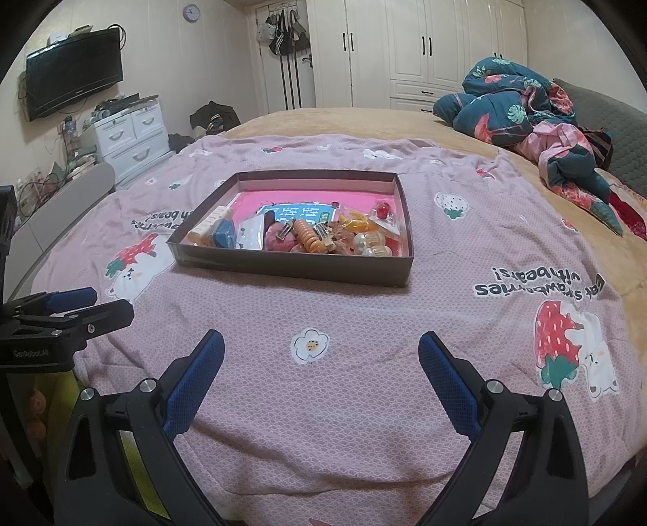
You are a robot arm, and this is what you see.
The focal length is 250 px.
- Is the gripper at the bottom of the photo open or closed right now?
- It's open
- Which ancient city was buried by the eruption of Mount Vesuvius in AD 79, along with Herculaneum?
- Pompeii
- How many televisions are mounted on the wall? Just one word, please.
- One
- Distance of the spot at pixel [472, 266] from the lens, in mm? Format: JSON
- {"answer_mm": 259}
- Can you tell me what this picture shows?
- An open robotic gripper faces a bed with a strawberry-patterned cover, where a shallow box of small assorted items sits, with white furniture in the room behind.
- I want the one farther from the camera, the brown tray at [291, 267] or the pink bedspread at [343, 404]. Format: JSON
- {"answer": "brown tray"}
